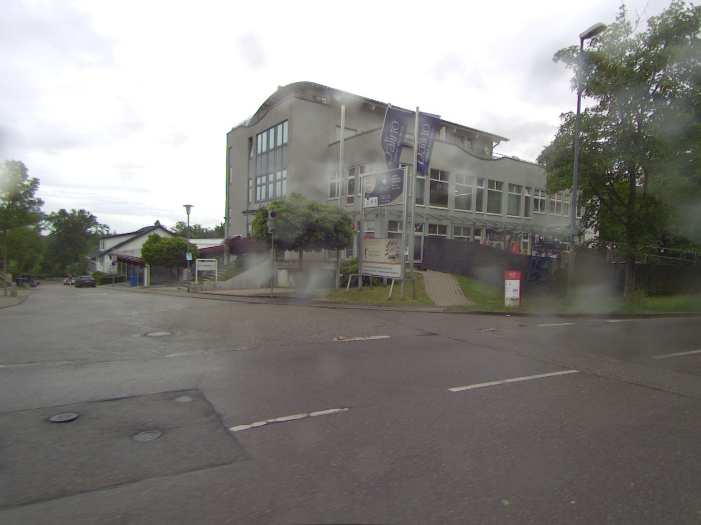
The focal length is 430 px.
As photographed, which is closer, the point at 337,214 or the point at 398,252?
the point at 398,252

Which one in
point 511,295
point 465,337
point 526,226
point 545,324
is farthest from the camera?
point 526,226

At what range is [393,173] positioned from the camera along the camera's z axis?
55.7 feet

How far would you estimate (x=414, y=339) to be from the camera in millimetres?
8366

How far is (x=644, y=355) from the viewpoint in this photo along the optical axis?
24.0 ft

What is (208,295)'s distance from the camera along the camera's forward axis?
60.8 feet

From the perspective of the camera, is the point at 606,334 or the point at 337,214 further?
the point at 337,214

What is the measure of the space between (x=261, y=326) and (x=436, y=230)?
22.5 metres

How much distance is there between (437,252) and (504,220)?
12.8 metres

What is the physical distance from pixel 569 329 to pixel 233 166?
33.6 metres

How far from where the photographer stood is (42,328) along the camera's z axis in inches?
329

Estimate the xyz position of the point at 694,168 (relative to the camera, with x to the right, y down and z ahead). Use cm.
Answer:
(1411, -371, 1787)

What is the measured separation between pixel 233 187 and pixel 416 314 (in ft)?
99.2

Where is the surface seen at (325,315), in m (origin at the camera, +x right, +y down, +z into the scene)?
(-0.64, 1.30, 10.96)

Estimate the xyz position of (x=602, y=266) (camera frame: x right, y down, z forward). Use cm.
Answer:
(1311, 21, 2257)

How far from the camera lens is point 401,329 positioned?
30.7 ft

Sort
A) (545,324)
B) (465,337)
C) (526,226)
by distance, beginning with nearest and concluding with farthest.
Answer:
(465,337) → (545,324) → (526,226)

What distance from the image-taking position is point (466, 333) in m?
9.02

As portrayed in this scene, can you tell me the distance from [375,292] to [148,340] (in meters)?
10.4

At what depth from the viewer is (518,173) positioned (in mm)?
35058

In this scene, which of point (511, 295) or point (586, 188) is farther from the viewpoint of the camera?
point (586, 188)

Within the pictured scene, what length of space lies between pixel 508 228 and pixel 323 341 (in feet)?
97.9

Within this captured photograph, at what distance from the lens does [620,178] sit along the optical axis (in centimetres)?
1745
